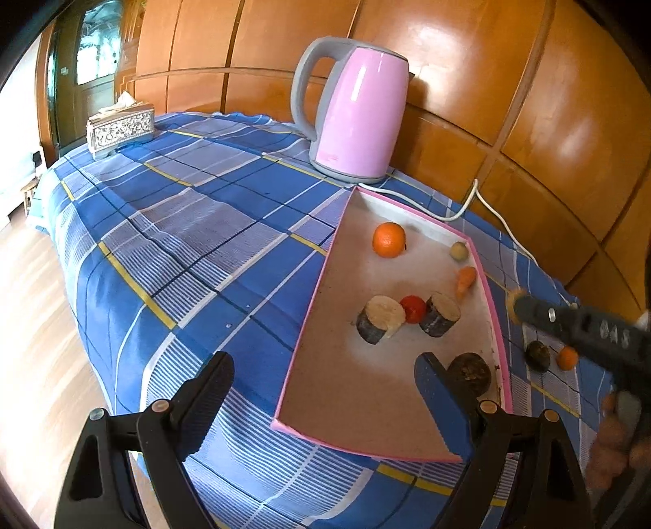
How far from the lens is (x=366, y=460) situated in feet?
0.441

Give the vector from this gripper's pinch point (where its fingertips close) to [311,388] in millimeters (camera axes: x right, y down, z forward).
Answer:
(-7, 36, 29)

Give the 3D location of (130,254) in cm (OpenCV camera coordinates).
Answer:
(-19.3, -2.8, 19.5)

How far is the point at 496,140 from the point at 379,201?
1.129 feet

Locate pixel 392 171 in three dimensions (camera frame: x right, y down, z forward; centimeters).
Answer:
(14.4, -23.2, 47.1)

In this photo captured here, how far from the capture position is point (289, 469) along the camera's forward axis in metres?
0.127

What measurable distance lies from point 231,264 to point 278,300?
2.30 inches

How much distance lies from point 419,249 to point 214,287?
24.6 cm

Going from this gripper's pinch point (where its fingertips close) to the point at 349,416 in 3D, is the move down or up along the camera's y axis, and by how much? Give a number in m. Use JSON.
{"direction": "down", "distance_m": 0.055}

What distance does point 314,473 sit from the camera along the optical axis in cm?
12.7

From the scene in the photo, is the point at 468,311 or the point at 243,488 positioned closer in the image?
the point at 243,488

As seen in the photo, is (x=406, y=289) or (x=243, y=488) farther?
(x=406, y=289)

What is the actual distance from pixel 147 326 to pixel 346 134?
36.2 cm

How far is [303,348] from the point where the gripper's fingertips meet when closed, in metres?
0.050

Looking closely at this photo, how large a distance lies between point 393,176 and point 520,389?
17.03 inches

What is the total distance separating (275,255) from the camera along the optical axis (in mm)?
239

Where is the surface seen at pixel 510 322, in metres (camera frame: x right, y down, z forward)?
(0.258, 0.055, 0.272)

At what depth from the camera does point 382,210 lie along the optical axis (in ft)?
1.071

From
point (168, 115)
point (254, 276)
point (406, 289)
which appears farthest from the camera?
point (168, 115)

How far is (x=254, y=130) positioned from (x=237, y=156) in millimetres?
193

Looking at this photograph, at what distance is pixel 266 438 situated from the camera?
0.136m

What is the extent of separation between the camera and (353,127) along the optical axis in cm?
32.7

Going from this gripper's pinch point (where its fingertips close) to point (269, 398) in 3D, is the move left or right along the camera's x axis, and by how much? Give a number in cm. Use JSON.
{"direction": "left", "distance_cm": 3.5}

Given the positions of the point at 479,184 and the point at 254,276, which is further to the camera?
the point at 479,184

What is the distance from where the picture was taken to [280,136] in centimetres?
50.0

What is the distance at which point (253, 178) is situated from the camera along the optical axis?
0.341 m

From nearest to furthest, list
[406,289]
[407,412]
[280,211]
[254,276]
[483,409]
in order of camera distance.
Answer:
1. [483,409]
2. [407,412]
3. [254,276]
4. [406,289]
5. [280,211]
